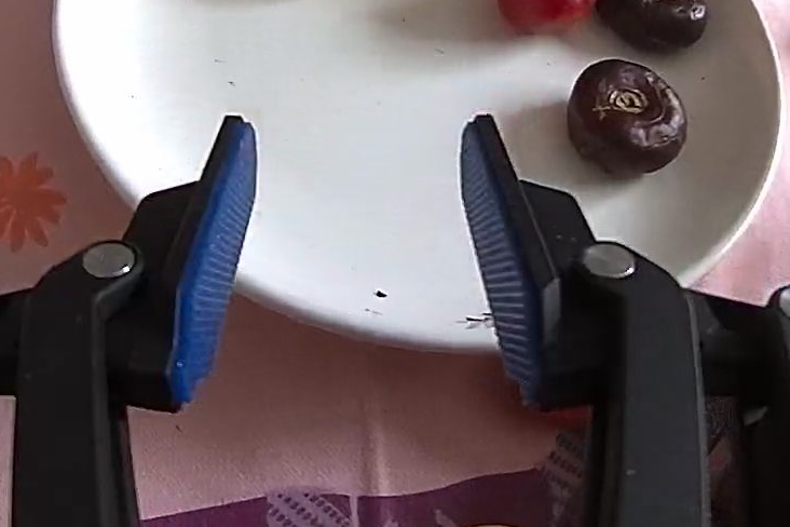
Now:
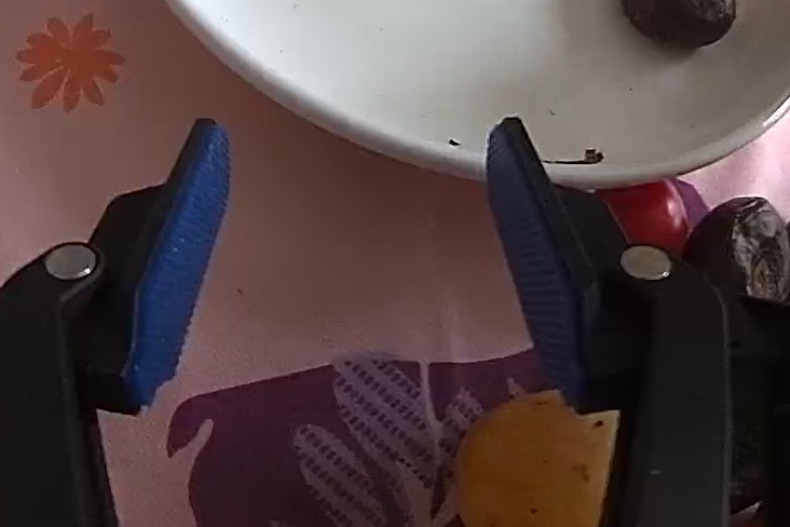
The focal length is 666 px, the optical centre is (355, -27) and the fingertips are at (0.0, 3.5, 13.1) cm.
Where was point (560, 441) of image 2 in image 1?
out of view
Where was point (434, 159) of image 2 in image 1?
[359, 331]
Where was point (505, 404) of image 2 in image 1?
out of view
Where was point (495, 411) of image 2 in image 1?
out of view
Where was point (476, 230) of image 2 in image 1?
[400, 381]
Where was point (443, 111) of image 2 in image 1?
[374, 261]
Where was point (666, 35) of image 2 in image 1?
[612, 165]
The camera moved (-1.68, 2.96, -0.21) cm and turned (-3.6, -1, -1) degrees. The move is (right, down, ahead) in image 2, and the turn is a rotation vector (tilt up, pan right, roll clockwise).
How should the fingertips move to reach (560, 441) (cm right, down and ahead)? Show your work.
Match in image 1: out of view, so can't triangulate
Estimated depth ≈ 10.2 cm
Right of the camera ≈ 4.0 cm
Down from the camera ≈ 9.2 cm
From the fingertips = (right, down, depth) - fingertips = (4.0, 9.2, 10.2) - (0.0, 3.5, 13.1) = (4.0, 5.7, -2.9) cm
If I closed now, would that point be between the fingertips? no
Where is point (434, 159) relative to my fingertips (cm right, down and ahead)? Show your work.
Match in image 1: (359, 331)
Lens distortion: too large to triangulate
Estimated depth ≈ 13.6 cm
Right of the camera = (x - centre x) * depth / focal length = (434 - 355) * 13.6 / 666 = 1.6 cm
Down from the camera = (y - centre y) * depth / focal length = (159 - (-27)) * 13.6 / 666 = 3.8 cm
From the fingertips = (right, down, depth) - fingertips = (1.6, 3.8, 13.6) - (0.0, 3.5, 13.1) = (1.6, 0.3, 0.5) cm
If I closed now, would that point be between the fingertips? yes
